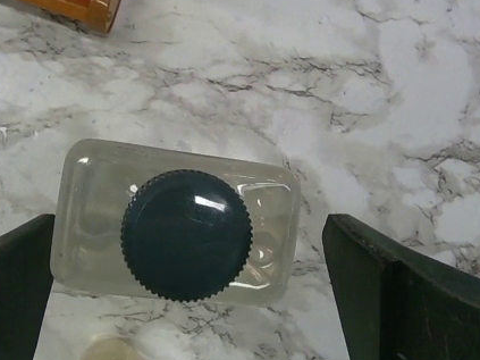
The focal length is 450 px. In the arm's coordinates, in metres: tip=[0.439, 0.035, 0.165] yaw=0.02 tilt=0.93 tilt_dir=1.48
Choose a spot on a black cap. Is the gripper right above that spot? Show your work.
Black cap: at (185, 224)
Where the gripper would land: (191, 221)
Gap right in the image ≈ -0.005 m
Gap up in the image ≈ 0.001 m
Image right, in the arm's axes = (cos(yaw), sin(yaw)) = (cos(0.02), sin(0.02)) = (1.000, 0.020)
Image up, in the arm's axes = (-sin(yaw), cos(yaw)) = (-0.020, 1.000)
Move = gap right × image right + gap up × image up = -0.005 × (1.000, 0.020) + 0.001 × (-0.020, 1.000) = (-0.005, 0.001) m
Target = tip + move = (0.439, 0.035) + (-0.005, 0.001) = (0.434, 0.036) m
Length of the move = √((-0.005)² + 0.001²) = 0.005 m
Lined up (within 0.02 m)? 0.005 < 0.02, so yes
